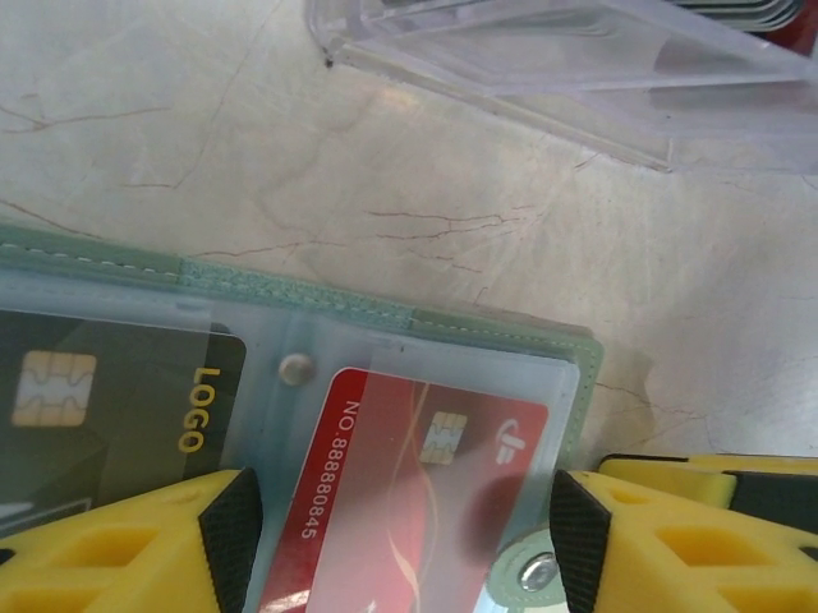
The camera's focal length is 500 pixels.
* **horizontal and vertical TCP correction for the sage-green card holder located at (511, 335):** Right 1.0 inches; up 0.6 inches.
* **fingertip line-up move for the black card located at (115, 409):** Left 1.9 inches; up 0.8 inches.
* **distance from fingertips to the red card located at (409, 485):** 0.8 inches.
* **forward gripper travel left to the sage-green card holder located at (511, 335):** 1.4 inches.
